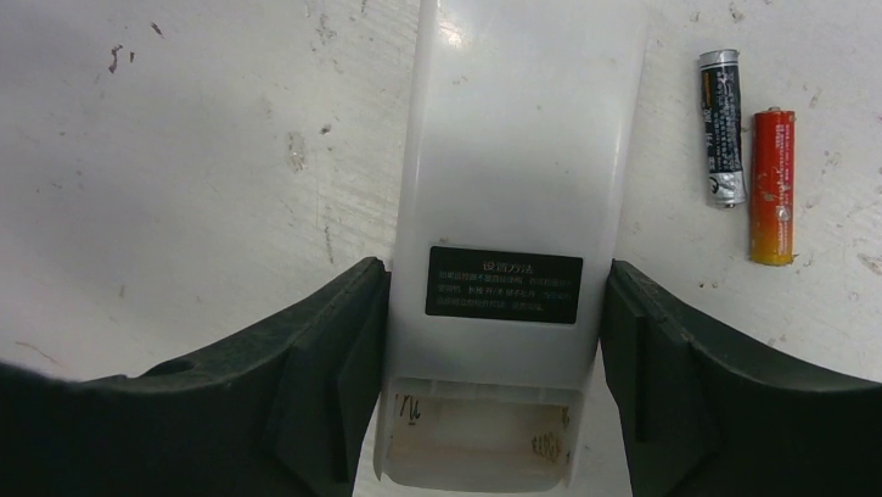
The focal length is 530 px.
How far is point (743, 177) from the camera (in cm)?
14.5
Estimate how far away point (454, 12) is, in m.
0.12
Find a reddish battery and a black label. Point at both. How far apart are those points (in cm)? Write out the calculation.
Reddish battery: at (771, 201), depth ≈ 14.3 cm
Black label: at (488, 284), depth ≈ 12.6 cm
Offset in the image plane ≈ 7.9 cm
Depth offset = 14.3 - 12.6 = 1.7 cm
Straight-line distance = sqrt(offset in the image plane^2 + depth offset^2) = sqrt(7.9^2 + 1.7^2) = 8.1 cm
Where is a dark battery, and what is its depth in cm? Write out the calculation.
Position in the image: (718, 63)
Opposite edges: (717, 51), (727, 207)
Size in pixels = sqrt((727 - 717)^2 + (207 - 51)^2) = 156 px
True size ≈ 4.2 cm
Distance from the camera = focal length * true size / size in pixels = 530 * 4.2 / 156 = 14.3 cm
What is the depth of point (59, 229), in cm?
16.6
